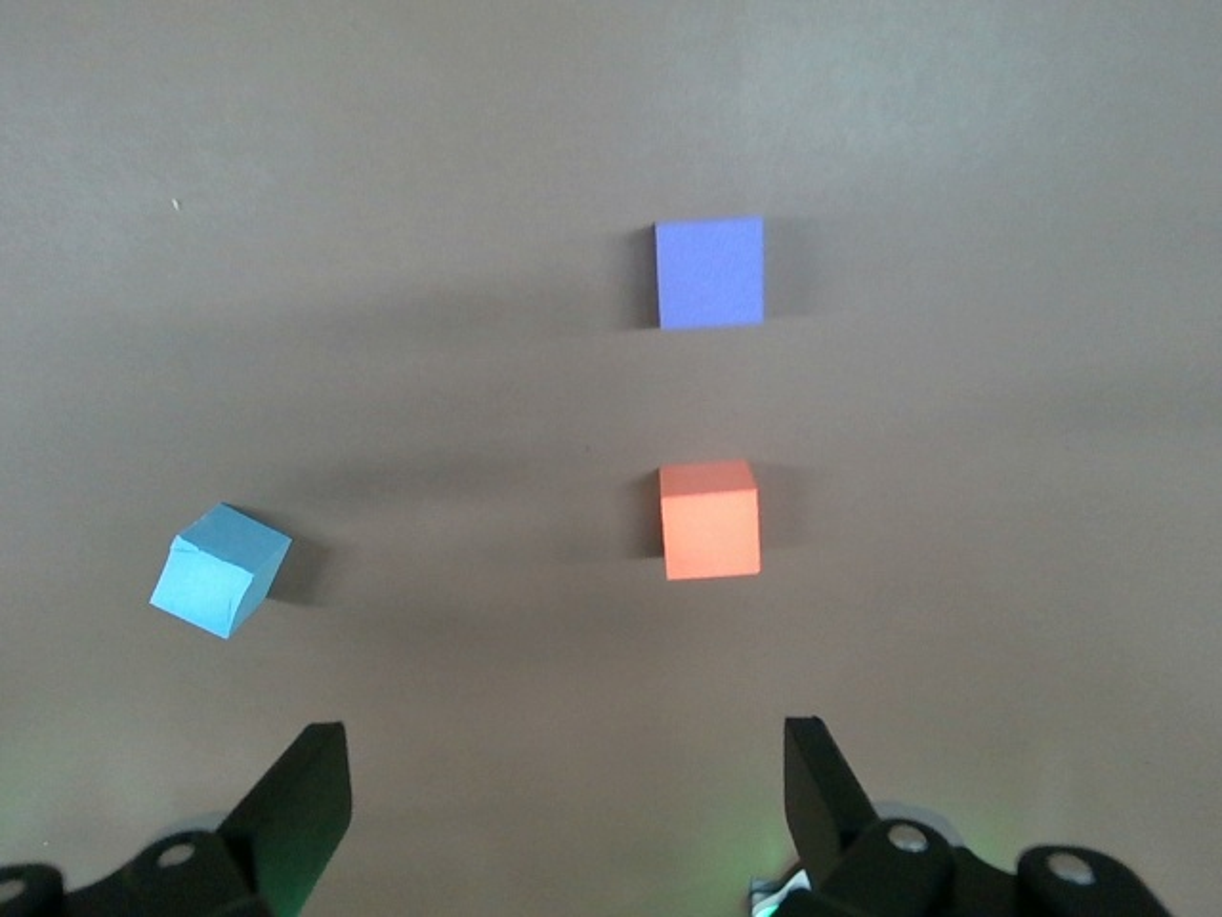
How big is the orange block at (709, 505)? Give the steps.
Real size ≈ 7.8 cm
Edge pixels: (706, 462), (714, 575)
Apparent size = √((714 - 706)² + (575 - 462)²) = 113 px
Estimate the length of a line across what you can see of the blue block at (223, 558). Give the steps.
Real size ≈ 8.3 cm
Edge pixels: (193, 624), (244, 515)
Apparent size = √((244 - 193)² + (624 - 515)²) = 120 px
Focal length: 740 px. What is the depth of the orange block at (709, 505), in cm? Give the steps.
Distance from the camera = focal length · real size / apparent size = 740 · 7.8 / 113 = 51.1 cm
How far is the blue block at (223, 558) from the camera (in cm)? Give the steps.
Distance from the camera = focal length · real size / apparent size = 740 · 8.3 / 120 = 51.2 cm
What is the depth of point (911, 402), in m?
0.51
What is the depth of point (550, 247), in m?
0.48
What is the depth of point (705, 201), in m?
0.47
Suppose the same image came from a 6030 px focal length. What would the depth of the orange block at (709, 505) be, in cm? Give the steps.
Distance from the camera = focal length · real size / apparent size = 6030 · 7.8 / 113 = 416.2 cm
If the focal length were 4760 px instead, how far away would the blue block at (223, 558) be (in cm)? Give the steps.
Distance from the camera = focal length · real size / apparent size = 4760 · 8.3 / 120 = 329.2 cm
